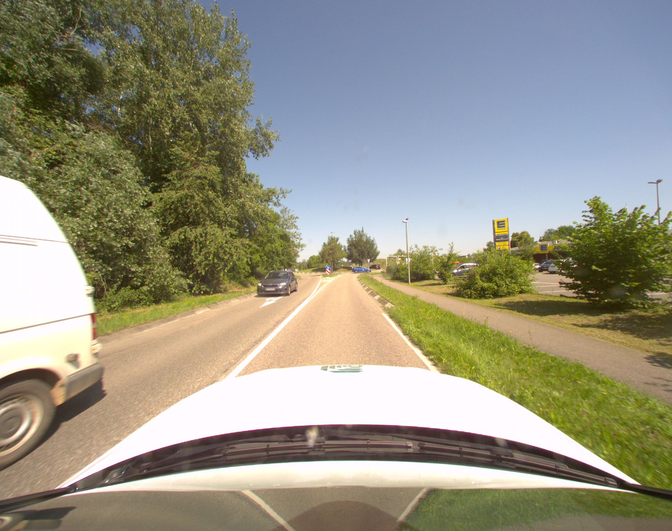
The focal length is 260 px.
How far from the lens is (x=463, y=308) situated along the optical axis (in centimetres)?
980

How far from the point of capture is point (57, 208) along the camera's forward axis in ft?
8.85

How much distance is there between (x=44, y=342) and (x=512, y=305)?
13034mm

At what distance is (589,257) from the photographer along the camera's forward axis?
26.9 ft

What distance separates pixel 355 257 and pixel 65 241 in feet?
218

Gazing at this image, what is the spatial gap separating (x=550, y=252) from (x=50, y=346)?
38.2 feet

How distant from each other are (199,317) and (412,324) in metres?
6.50

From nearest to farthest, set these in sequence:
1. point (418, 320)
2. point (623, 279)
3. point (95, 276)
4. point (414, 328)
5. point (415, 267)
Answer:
point (95, 276) → point (414, 328) → point (418, 320) → point (623, 279) → point (415, 267)

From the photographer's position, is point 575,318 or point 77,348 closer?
point 77,348

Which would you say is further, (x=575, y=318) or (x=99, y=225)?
(x=575, y=318)

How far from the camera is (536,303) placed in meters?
10.4

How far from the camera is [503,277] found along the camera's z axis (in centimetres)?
1334

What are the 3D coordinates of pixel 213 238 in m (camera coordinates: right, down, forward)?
(-6.56, -1.44, 13.96)

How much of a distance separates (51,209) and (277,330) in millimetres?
4498

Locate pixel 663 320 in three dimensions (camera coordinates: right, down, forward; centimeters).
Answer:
(840, 139, 657)

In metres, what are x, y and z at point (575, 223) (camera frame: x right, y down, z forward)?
(8.35, -1.43, 8.96)

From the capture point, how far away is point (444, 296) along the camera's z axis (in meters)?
13.7

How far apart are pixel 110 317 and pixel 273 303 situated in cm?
827

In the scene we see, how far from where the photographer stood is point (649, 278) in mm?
7605

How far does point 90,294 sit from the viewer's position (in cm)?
284

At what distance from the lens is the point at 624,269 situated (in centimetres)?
766

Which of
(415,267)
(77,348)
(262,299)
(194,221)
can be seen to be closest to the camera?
(77,348)

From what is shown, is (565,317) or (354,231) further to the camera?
(354,231)
